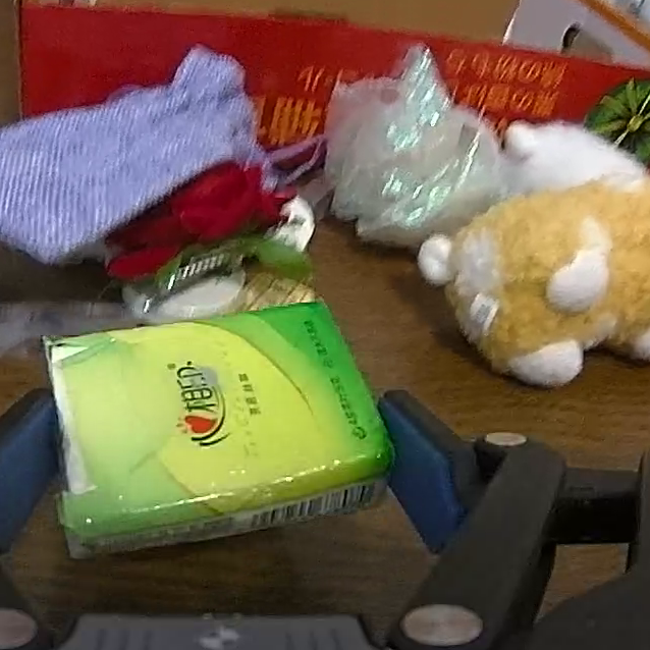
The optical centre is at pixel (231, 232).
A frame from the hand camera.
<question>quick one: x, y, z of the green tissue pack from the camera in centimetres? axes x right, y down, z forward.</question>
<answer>[0.4, 3.8, 14.1]</answer>
